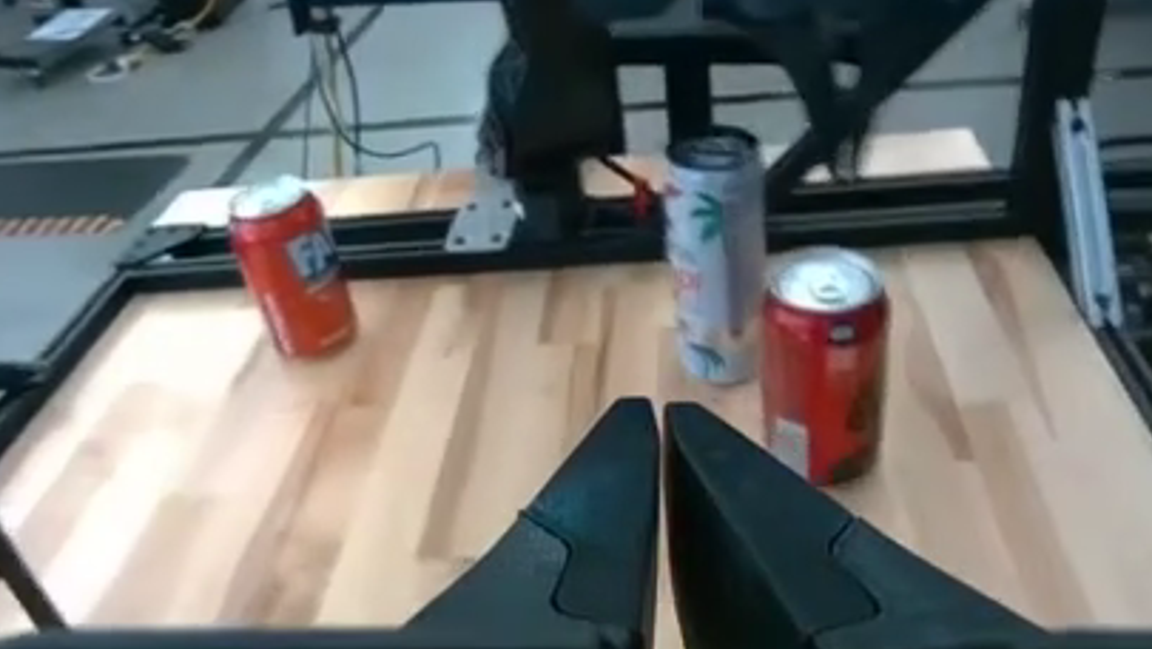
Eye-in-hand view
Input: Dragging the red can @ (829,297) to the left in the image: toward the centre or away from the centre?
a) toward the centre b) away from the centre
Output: a
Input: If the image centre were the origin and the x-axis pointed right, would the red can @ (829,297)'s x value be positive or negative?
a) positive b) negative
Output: a
